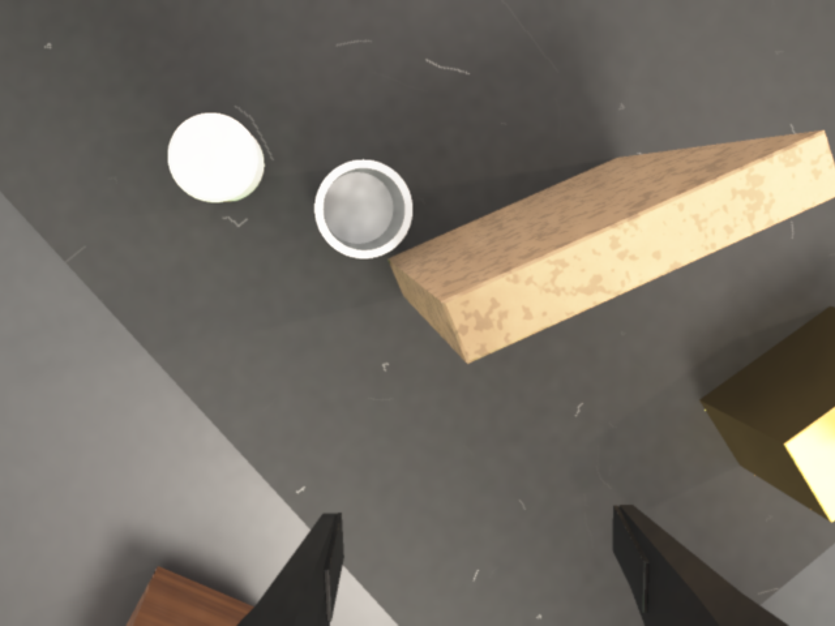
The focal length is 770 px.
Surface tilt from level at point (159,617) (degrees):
90
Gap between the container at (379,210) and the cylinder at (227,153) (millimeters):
23
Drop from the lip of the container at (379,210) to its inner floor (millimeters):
38
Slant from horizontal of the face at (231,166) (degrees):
0
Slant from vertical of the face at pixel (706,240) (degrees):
90
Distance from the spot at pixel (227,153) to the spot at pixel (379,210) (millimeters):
71
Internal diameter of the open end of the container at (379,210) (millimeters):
30
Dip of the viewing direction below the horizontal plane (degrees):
79
